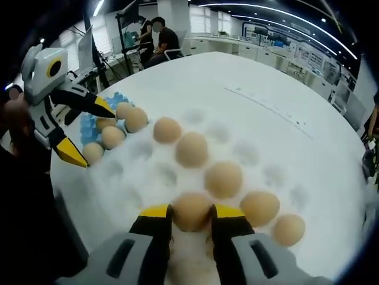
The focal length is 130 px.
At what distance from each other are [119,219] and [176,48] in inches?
80.95

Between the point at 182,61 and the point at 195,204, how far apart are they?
0.70 m

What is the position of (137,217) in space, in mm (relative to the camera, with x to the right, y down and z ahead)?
(-61, 78, 113)

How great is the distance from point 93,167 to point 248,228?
0.698 ft

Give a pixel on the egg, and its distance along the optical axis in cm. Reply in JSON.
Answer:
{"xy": [191, 211], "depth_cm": 10.5}

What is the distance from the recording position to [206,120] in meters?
0.20

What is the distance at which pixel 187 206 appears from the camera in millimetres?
108

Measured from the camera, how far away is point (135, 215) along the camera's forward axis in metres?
0.11

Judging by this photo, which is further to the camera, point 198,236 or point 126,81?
point 126,81

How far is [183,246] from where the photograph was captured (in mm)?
93

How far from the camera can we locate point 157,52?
57.80 inches

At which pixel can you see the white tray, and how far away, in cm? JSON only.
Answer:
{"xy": [246, 152], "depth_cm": 16.1}

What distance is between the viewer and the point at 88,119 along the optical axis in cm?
24.7

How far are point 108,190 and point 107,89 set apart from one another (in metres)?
0.52

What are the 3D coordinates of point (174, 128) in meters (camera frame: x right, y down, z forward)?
(-0.025, -0.025, 0.171)

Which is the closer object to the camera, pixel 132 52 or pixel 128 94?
pixel 128 94

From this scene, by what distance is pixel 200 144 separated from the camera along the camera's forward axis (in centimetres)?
14.4

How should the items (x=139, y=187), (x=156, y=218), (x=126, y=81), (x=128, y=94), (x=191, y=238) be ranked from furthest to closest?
1. (x=126, y=81)
2. (x=128, y=94)
3. (x=139, y=187)
4. (x=191, y=238)
5. (x=156, y=218)

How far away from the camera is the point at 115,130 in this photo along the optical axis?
0.589 ft
